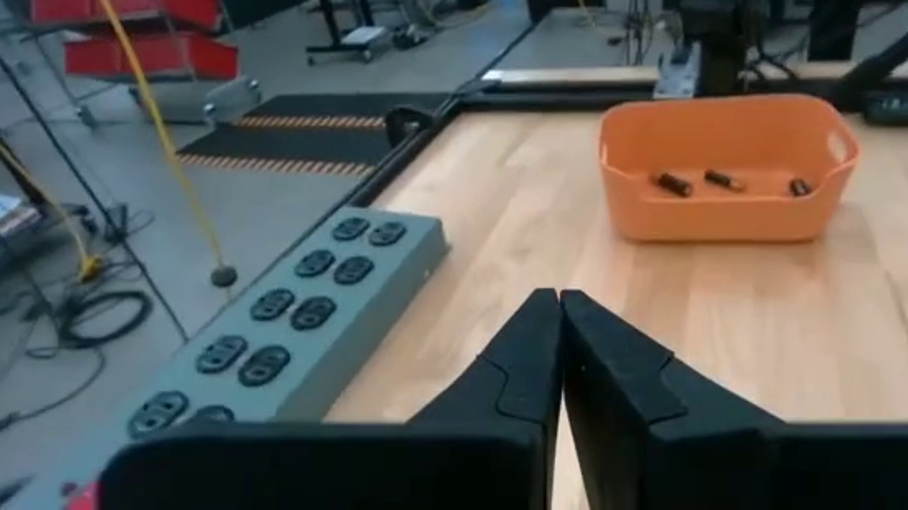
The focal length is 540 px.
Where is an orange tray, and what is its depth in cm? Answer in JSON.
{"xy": [771, 139], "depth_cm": 50.5}
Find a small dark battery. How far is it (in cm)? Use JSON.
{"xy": [668, 181], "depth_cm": 52.5}
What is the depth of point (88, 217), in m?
2.501
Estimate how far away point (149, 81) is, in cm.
348.8
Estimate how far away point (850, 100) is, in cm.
61.7
